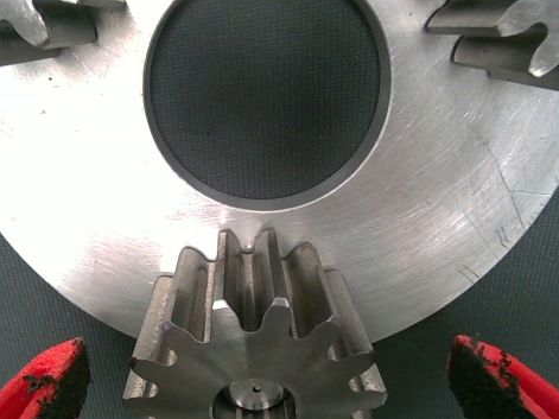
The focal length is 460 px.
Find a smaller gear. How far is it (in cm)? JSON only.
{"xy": [254, 378], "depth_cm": 8.4}
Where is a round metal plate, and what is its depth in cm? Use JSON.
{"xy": [67, 170], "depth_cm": 9.8}
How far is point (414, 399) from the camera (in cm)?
13.7
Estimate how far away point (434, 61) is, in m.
0.090
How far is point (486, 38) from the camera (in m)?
0.078
